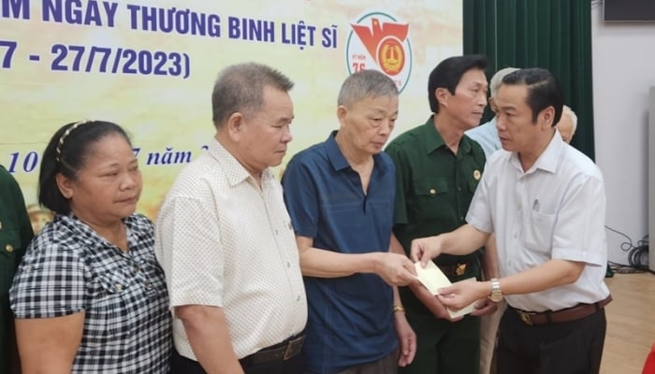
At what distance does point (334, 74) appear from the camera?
127 inches

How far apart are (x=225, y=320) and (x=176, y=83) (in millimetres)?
1381

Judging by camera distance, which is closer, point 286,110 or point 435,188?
point 286,110

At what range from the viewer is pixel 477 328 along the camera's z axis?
2480 mm

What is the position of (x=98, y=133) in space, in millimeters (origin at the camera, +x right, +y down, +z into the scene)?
(-549, -129, 1509)

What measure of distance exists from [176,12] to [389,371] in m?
1.61

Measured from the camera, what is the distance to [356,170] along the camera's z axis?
199 centimetres

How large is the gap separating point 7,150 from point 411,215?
1.43 m

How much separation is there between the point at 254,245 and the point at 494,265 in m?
1.41

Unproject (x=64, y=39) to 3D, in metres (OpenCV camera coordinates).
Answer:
(-0.92, -0.52, 2.21)

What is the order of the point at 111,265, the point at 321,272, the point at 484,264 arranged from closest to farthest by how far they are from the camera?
the point at 111,265
the point at 321,272
the point at 484,264

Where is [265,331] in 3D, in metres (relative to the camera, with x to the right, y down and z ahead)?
(-0.15, 0.36, 1.55)

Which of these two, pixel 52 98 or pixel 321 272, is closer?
pixel 321 272

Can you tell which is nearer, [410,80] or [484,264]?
[484,264]

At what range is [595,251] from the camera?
1.92 m

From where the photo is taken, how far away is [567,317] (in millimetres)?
2012

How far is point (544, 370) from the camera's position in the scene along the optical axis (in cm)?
202

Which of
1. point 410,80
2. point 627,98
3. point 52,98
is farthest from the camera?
point 627,98

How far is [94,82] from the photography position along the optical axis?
2305mm

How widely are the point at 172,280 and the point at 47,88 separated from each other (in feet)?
3.69

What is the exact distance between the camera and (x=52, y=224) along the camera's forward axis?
4.86ft

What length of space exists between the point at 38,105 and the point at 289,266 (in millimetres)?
1140

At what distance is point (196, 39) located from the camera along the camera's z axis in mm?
2602
